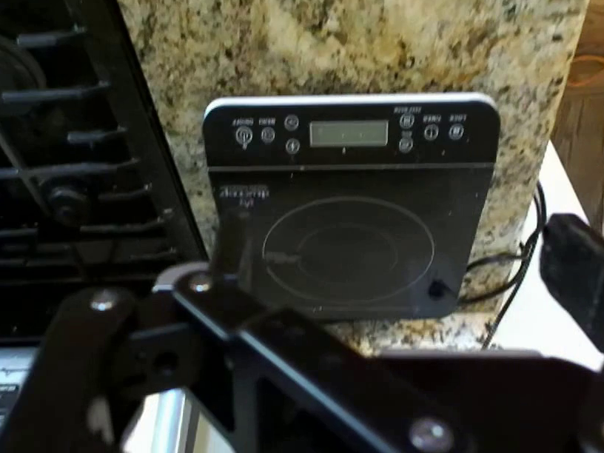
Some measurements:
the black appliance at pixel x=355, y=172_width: 28 cm.
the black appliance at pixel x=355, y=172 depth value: 55 cm.
